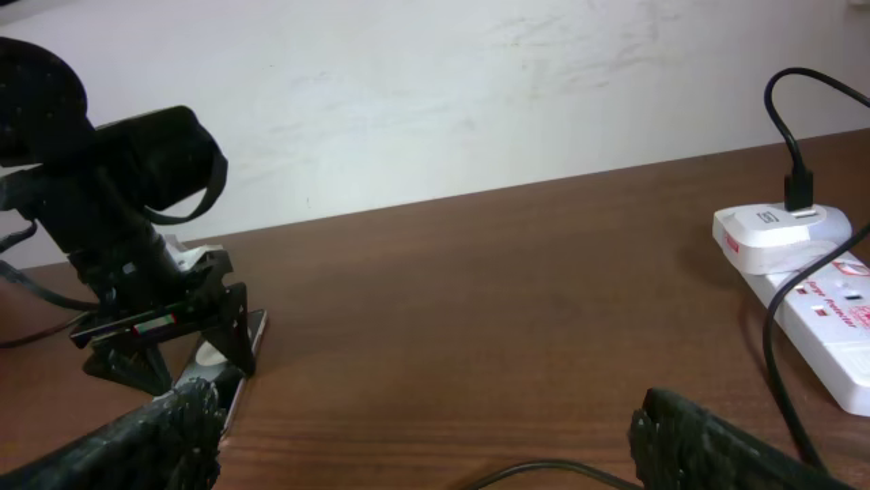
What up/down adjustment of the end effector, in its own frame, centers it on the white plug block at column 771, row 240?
down: 5.2 cm

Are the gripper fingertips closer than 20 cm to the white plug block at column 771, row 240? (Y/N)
N

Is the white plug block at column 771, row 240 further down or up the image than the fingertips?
up

